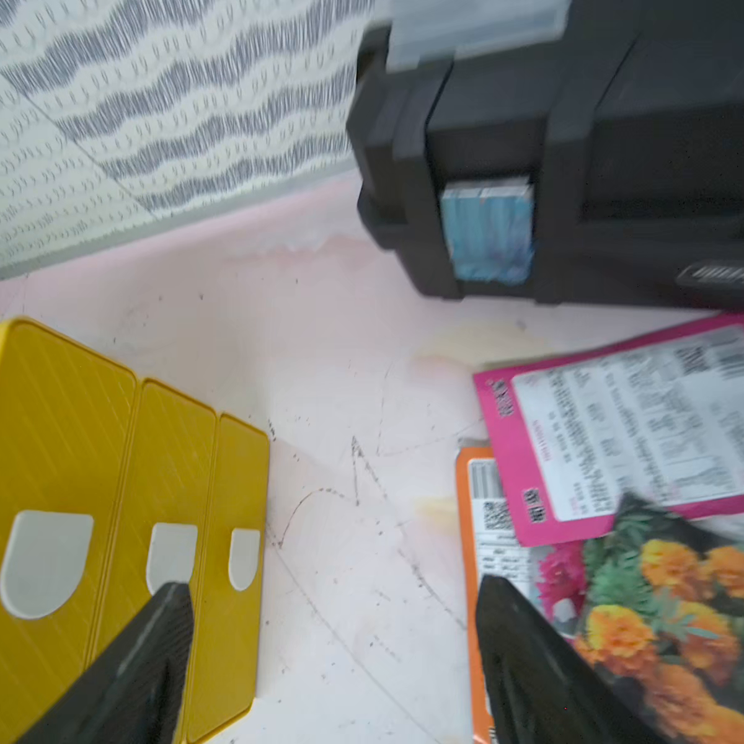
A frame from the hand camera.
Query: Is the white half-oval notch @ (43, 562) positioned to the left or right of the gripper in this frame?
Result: left
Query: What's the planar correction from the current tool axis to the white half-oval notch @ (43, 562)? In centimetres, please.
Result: It's 11.7 centimetres left and 5.5 centimetres down in the gripper's frame.
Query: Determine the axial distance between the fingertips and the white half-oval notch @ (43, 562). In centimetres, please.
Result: That'd be 5.4 centimetres.
